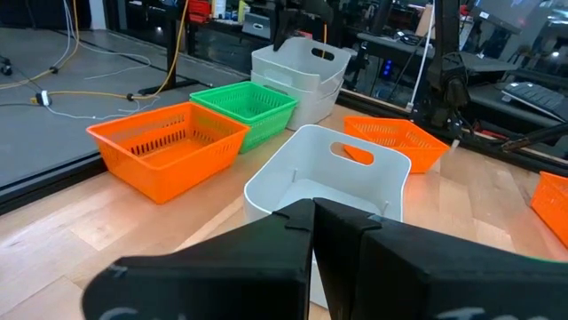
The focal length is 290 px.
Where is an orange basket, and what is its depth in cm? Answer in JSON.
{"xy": [166, 147], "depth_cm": 43.0}
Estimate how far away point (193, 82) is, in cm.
307.2
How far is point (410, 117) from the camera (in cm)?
74.8
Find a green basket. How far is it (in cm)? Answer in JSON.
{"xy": [251, 103], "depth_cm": 56.4}
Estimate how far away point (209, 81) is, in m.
3.15
